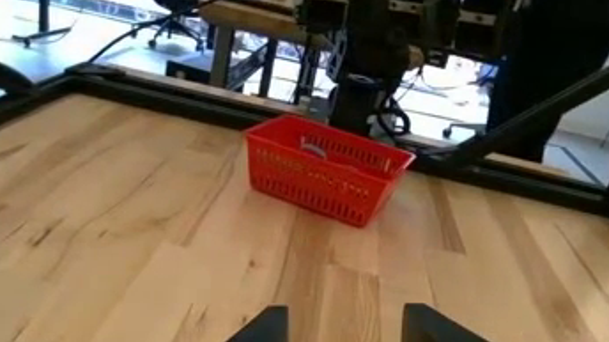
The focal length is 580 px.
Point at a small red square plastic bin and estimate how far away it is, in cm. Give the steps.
Location: (321, 169)
Opposite edges: (248, 144), (392, 193)
Size in pixels = √((392 − 248)² + (193 − 144)²) = 152 px
Physical size ≈ 14.7 cm
Distance = focal length × physical size / size in pixels = 580 × 14.7 / 152 = 56.1 cm
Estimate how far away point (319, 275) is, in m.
0.456
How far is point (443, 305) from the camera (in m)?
0.452
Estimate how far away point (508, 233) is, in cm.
61.3
